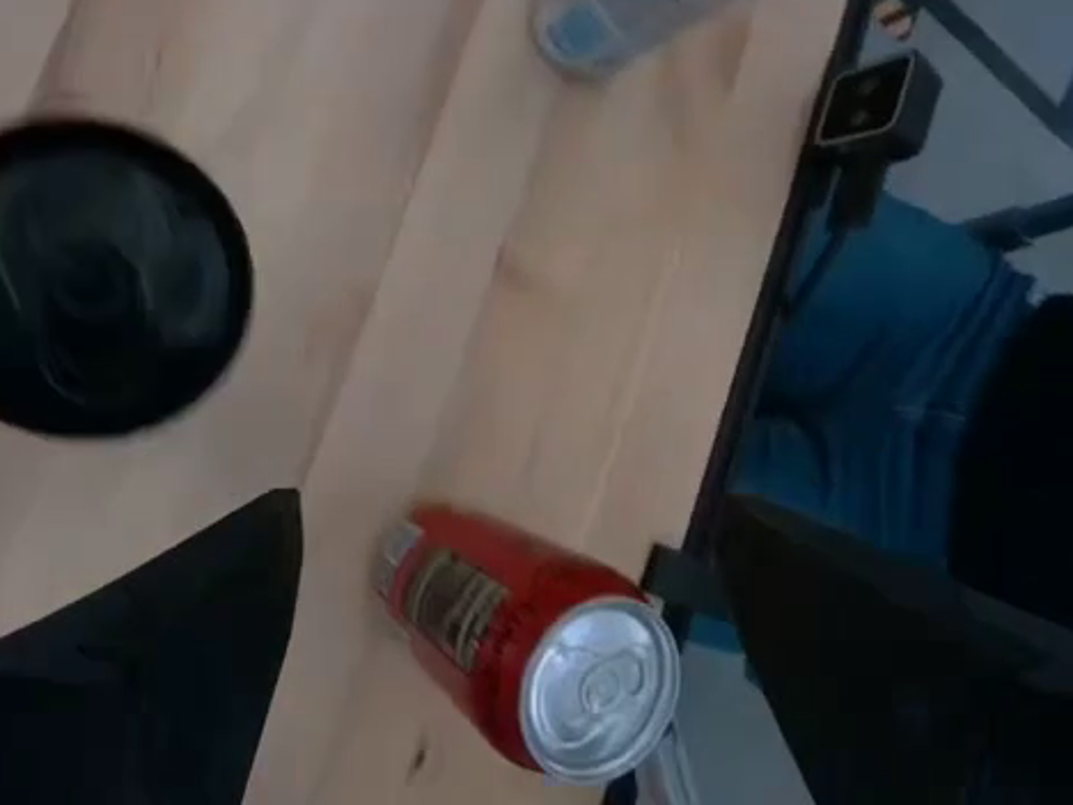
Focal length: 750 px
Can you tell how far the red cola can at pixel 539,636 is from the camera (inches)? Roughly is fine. 8 inches
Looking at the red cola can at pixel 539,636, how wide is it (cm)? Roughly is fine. 6 centimetres
